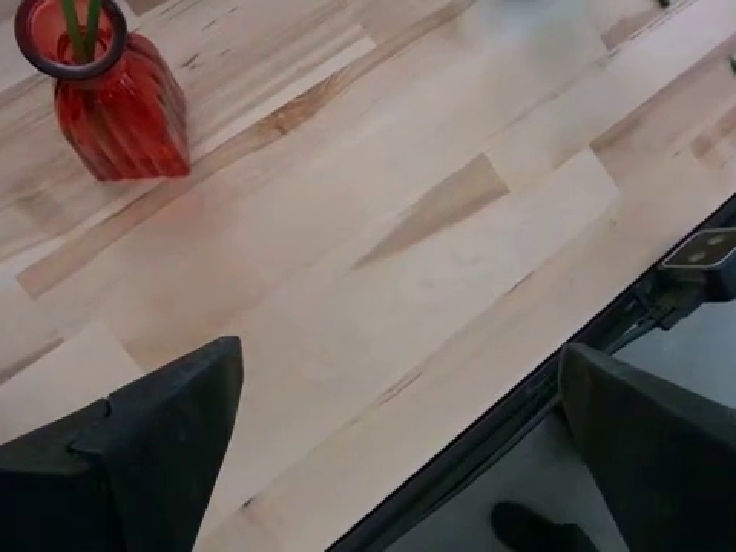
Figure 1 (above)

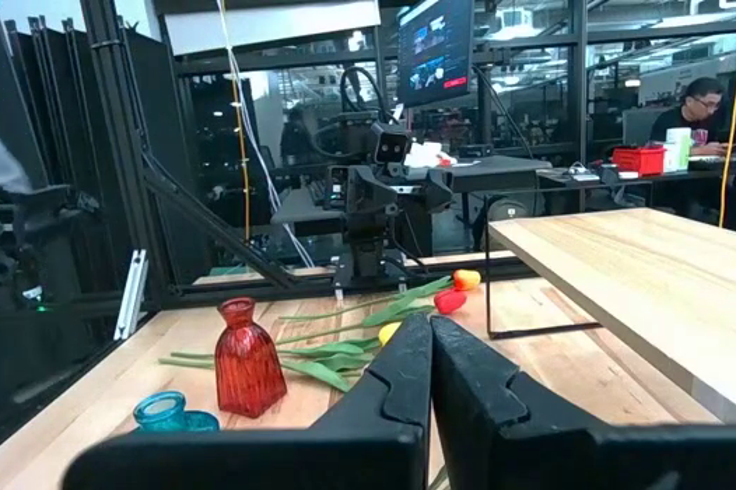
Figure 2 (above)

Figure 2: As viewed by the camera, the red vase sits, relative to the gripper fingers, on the left.
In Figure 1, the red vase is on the left.
